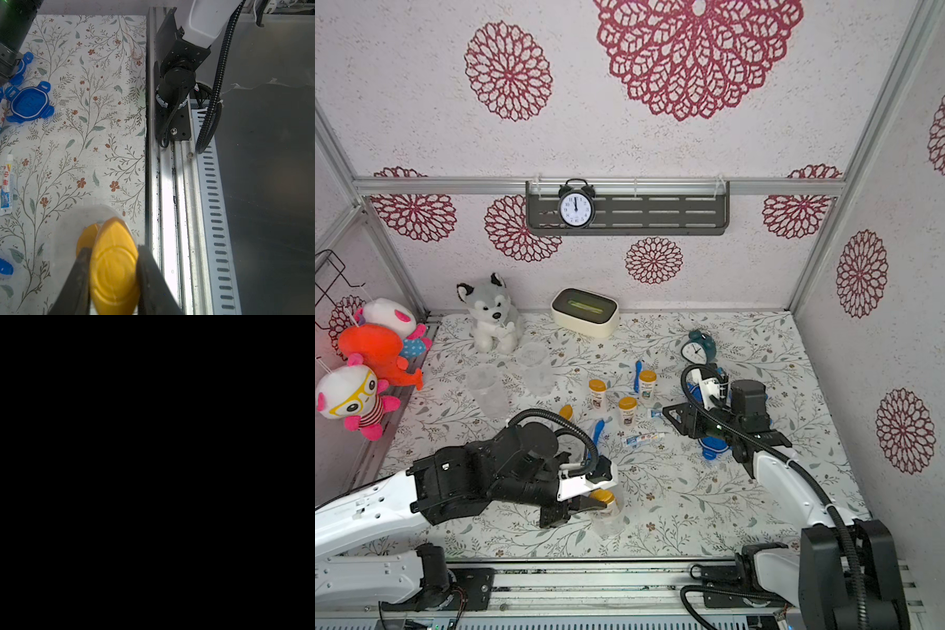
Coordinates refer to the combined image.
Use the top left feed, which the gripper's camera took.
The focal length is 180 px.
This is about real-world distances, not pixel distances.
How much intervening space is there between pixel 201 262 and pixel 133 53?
1.491 ft

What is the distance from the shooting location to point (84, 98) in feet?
1.25

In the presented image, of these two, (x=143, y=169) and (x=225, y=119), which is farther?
(x=225, y=119)

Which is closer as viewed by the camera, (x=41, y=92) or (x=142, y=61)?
(x=41, y=92)

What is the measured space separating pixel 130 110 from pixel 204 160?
17.9 cm

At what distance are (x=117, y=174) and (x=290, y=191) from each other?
0.31 meters

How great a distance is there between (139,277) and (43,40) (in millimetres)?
584

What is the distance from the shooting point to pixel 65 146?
1.086 ft

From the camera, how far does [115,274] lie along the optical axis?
0.229 feet

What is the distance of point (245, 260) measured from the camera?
31.5 centimetres

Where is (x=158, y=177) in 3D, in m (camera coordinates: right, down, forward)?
(-0.002, 0.036, 0.350)

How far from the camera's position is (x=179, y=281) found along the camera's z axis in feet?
0.94

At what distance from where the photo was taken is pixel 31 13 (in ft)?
0.56

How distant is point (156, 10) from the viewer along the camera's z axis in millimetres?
526

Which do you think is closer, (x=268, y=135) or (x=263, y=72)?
(x=268, y=135)

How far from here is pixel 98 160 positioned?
0.33 meters

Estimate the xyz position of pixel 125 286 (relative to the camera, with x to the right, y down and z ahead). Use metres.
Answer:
(-0.013, 0.048, 0.070)

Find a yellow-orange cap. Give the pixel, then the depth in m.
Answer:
[113,281], 0.068 m
